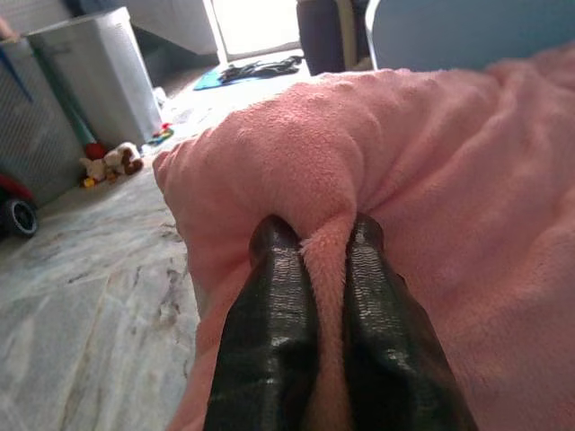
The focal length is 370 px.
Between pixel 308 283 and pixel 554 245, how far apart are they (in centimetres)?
7.9

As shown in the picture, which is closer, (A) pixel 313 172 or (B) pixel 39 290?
(A) pixel 313 172

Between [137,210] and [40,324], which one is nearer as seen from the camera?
[40,324]

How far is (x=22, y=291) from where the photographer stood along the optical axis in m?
1.09

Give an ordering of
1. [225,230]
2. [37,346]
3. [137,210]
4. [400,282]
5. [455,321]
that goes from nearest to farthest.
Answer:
1. [400,282]
2. [455,321]
3. [225,230]
4. [37,346]
5. [137,210]

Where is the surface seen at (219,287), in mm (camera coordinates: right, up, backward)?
(-24, -24, -124)

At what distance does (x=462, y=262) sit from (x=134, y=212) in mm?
1340

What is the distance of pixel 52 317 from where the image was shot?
38.55 inches

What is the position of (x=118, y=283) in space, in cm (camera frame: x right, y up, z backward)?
(-49.2, -18.5, -102.9)

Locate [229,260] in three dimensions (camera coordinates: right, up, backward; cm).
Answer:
(-2.1, -1.4, -12.3)

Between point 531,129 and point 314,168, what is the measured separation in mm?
107

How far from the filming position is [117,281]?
3.396 feet

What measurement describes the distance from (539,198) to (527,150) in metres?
0.03

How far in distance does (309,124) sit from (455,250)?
0.06 m

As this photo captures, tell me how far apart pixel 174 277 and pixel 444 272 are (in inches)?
38.83

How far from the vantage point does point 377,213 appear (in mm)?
106

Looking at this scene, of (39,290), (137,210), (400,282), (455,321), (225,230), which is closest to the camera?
(400,282)

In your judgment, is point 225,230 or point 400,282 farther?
point 225,230

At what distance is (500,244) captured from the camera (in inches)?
4.14

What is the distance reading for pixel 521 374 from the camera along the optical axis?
0.273ft

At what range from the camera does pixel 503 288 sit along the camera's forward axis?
9.5 cm

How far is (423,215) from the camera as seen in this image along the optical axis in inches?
4.21

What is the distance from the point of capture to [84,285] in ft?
3.46
